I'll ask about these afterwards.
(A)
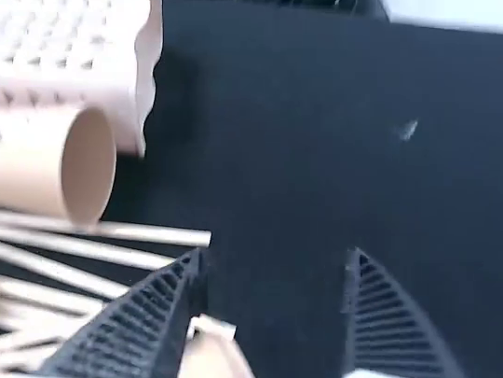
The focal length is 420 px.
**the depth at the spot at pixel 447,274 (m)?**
Maybe 0.271 metres.

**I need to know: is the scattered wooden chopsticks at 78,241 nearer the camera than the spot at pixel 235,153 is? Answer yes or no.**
yes

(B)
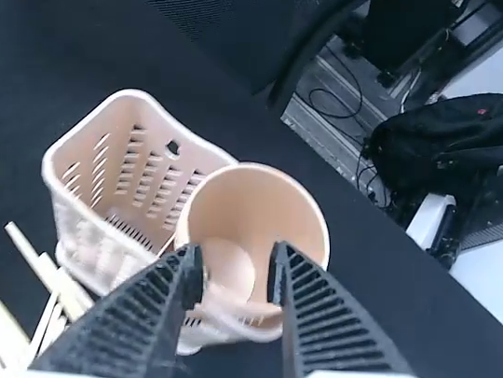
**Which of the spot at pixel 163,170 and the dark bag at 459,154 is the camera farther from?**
It's the dark bag at 459,154.

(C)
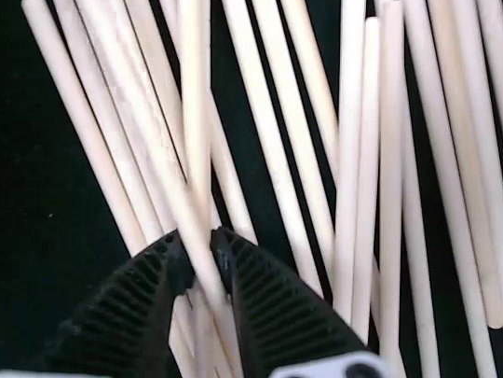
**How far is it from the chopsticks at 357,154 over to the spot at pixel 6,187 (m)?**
I'd say 0.100 metres.

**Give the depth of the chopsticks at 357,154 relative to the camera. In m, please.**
About 0.123 metres.

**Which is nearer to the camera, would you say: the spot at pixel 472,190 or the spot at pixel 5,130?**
Should be the spot at pixel 5,130.

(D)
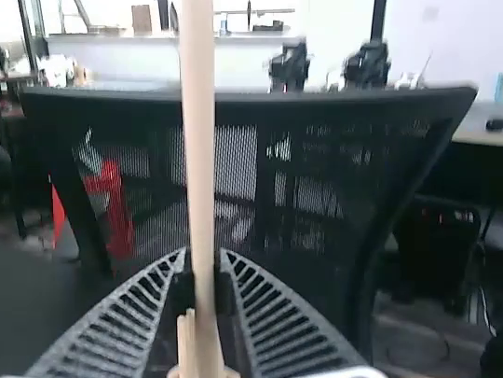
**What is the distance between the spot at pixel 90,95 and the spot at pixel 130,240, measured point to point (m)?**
0.206 metres

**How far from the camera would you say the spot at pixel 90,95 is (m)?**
0.359 metres or so.

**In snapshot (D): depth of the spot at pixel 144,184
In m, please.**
0.451 metres or so.

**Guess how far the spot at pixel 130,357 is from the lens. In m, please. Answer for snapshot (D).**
Its depth is about 0.084 metres.

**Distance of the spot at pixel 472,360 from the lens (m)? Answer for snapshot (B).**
About 0.431 metres from the camera.

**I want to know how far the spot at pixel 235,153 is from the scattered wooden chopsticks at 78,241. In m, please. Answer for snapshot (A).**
My estimate is 0.122 metres.

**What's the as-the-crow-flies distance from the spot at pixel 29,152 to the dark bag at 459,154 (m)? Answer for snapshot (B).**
Approximately 0.958 metres.

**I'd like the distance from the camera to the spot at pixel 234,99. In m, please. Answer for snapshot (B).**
About 0.440 metres from the camera.

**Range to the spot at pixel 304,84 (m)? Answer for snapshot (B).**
Maybe 1.248 metres.

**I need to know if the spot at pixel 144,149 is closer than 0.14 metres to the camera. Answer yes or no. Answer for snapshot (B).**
no

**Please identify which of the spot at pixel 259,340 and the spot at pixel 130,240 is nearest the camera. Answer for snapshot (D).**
The spot at pixel 259,340 sits closer.

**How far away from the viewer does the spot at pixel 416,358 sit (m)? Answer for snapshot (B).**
About 0.409 metres.

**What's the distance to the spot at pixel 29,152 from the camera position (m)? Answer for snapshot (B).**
Estimated at 0.345 metres.

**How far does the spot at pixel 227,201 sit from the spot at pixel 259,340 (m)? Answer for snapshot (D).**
Around 0.374 metres.

